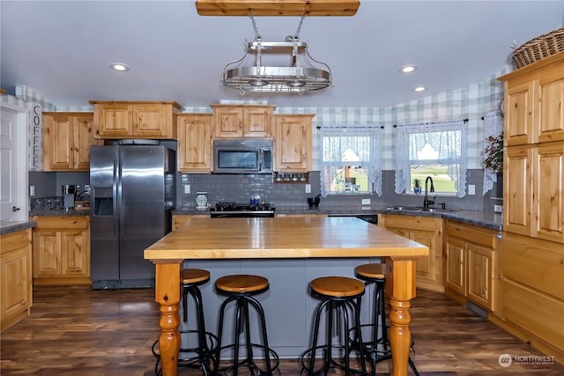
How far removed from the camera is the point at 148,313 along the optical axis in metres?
3.12

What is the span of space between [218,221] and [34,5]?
189cm

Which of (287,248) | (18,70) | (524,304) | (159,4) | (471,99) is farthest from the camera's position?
(471,99)

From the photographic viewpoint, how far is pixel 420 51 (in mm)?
2826

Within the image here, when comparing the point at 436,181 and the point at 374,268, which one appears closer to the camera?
the point at 374,268

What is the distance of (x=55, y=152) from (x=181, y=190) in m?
1.61

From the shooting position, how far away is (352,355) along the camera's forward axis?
93.4 inches

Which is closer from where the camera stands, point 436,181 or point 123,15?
point 123,15

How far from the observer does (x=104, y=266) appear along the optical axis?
3842mm

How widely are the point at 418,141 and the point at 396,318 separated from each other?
125 inches

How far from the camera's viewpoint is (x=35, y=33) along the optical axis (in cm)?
245

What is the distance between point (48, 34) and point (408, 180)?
4.14 metres

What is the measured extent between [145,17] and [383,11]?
157cm

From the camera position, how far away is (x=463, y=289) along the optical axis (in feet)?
10.5

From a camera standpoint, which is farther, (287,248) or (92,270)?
(92,270)

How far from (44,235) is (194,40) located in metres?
3.05

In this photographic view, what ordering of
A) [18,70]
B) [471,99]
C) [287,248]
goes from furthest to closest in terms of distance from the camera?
[471,99] > [18,70] > [287,248]

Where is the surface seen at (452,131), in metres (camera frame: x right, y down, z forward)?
(2.10, -0.70, 4.10)

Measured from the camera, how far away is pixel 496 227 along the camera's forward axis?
108 inches

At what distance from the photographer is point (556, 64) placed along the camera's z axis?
2.22 m

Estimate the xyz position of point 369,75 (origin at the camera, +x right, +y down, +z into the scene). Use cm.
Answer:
(90, -116, 342)

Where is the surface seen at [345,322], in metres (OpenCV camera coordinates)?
(0.35, 0.73, 1.80)

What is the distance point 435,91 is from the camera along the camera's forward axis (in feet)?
13.2
